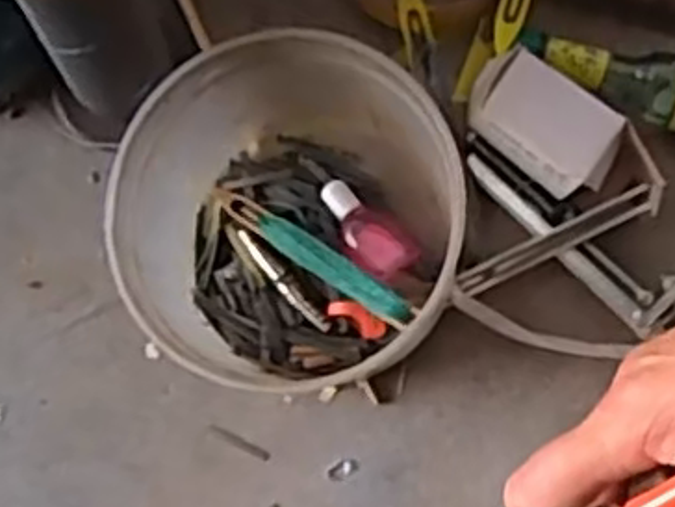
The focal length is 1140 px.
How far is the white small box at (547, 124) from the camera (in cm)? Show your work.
Opposite edges: (477, 79), (609, 170)
Physical size ≈ 8.4 cm
Apparent size = sqrt((609 - 477)^2 + (170 - 79)^2) = 160 px
Distance = focal length * physical size / apparent size = 1140 * 8.4 / 160 = 59.9 cm
